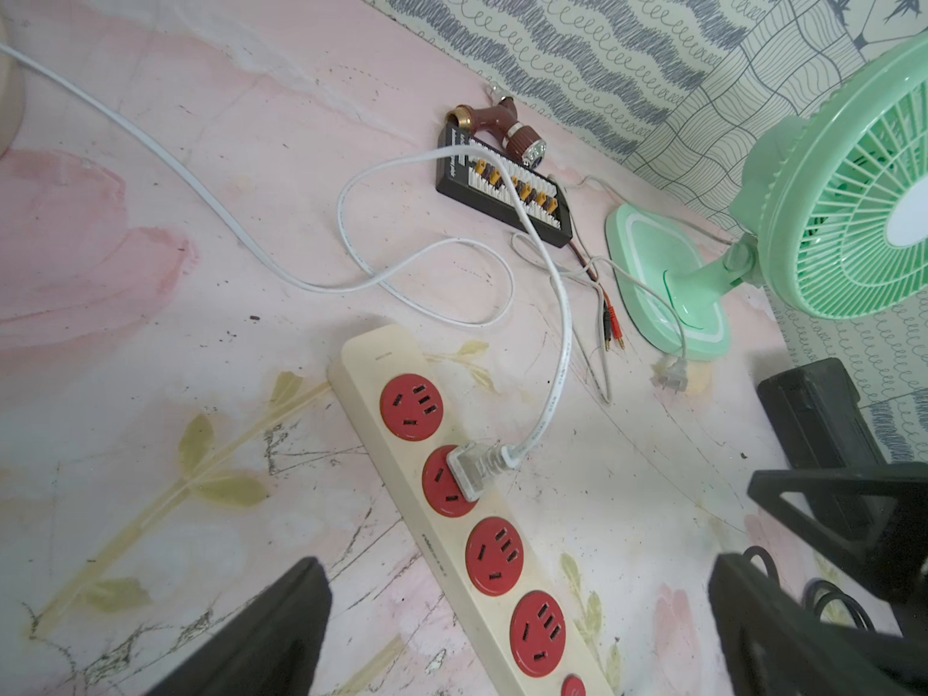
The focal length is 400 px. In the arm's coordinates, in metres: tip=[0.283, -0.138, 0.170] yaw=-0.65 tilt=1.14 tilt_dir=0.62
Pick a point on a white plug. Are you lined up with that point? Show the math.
White plug: pixel (473, 468)
Spot straight below the gripper: (354, 608)
Gap right in the image ≈ 0.037 m
Gap up in the image ≈ 0.059 m
Image right, in the arm's axes = (cos(yaw), sin(yaw)) = (cos(-0.65), sin(-0.65)) = (0.796, -0.605)
Image up, in the arm's axes = (-sin(yaw), cos(yaw)) = (0.605, 0.796)
Move = gap right × image right + gap up × image up = 0.037 × (0.796, -0.605) + 0.059 × (0.605, 0.796) = (0.065, 0.025) m
Goal = tip + move = (0.283, -0.138) + (0.065, 0.025) = (0.348, -0.113) m
Distance to move = √(0.065² + 0.025²) = 0.070 m
Lined up (within 0.02 m)? 0.070 ≥ 0.02, so no
